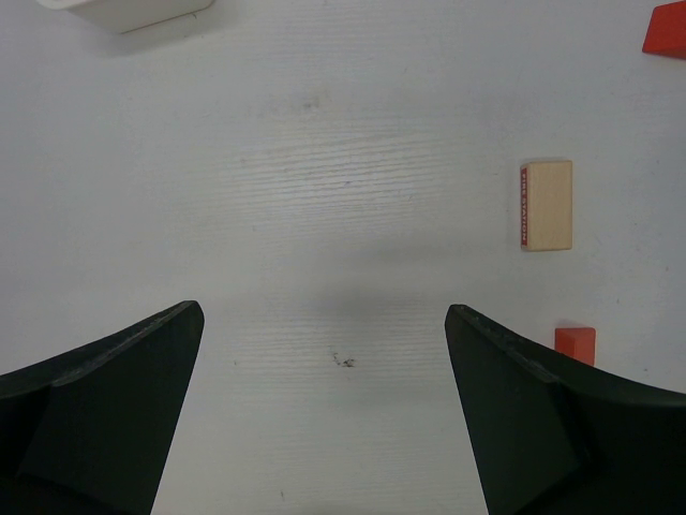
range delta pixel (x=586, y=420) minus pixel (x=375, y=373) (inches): -9.4
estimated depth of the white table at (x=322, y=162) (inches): 11.6
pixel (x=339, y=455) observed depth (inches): 12.4
